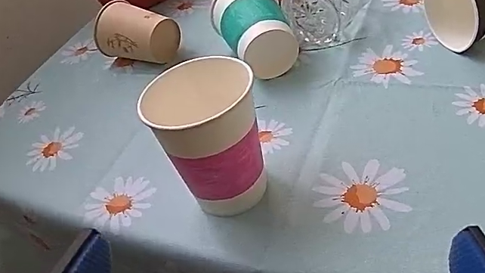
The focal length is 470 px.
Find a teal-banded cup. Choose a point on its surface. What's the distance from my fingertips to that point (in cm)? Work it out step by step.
Where the fingertips would meet: at (280, 240), depth ≈ 12.9 cm
Teal-banded cup: at (246, 13), depth ≈ 42.7 cm
Ahead = object depth - fingertip depth = 42.7 - 12.9 = 29.8 cm
Right of the fingertips ≈ -2.9 cm
Down from the fingertips ≈ -12.9 cm
Straight-line distance = √(ahead² + right² + down²) = √(29.8² + (-2.9)² + (-12.9)²) = 32.6 cm
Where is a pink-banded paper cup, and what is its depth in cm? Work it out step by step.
Location: (205, 98)
Edge pixels: (191, 60), (211, 214)
Apparent size = √((211 - 191)² + (214 - 60)²) = 155 px
Actual size ≈ 10.6 cm
Distance = focal length · actual size / apparent size = 470 · 10.6 / 155 = 32.1 cm
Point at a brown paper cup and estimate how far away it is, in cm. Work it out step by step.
Location: (125, 30)
Edge pixels: (133, 59), (141, 9)
Apparent size = √((141 - 133)² + (59 - 9)²) = 51 px
Actual size ≈ 5.7 cm
Distance = focal length · actual size / apparent size = 470 · 5.7 / 51 = 52.5 cm
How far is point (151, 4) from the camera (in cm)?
65.0
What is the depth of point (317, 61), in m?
0.45
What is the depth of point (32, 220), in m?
0.37
